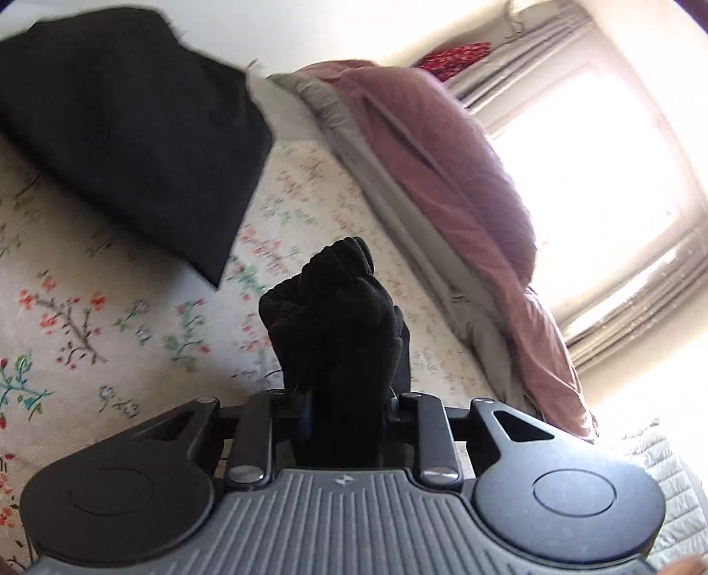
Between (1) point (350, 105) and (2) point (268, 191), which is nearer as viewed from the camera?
(2) point (268, 191)

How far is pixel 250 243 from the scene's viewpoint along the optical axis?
0.948ft

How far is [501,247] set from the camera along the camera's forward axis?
68.2 centimetres

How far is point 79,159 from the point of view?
124 mm

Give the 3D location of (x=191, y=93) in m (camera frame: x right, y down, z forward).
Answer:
(-0.141, -0.192, 0.235)

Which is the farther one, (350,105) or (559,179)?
(559,179)

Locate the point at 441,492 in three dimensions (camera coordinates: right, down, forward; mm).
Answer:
(20, 39, 57)

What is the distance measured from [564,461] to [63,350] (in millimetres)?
200

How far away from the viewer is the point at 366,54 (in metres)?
1.488

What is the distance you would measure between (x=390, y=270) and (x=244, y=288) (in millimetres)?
315

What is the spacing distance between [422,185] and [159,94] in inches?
23.14

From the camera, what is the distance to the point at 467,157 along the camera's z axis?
2.154 ft

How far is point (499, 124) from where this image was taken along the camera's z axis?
1.972 m

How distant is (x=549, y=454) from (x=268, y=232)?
307 mm

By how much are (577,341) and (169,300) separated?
2620 millimetres

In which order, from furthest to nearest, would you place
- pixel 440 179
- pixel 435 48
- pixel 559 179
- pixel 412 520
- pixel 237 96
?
pixel 559 179 → pixel 435 48 → pixel 440 179 → pixel 237 96 → pixel 412 520

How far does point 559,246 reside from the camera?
6.907 ft

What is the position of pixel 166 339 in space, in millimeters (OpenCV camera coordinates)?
(-107, 22, 176)

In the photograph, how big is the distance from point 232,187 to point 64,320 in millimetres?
172

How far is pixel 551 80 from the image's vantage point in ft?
5.532

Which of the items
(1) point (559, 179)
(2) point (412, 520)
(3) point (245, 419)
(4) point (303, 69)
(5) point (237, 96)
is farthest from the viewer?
(1) point (559, 179)

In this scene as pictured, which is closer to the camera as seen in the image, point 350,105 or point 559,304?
point 350,105

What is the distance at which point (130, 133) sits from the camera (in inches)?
6.21
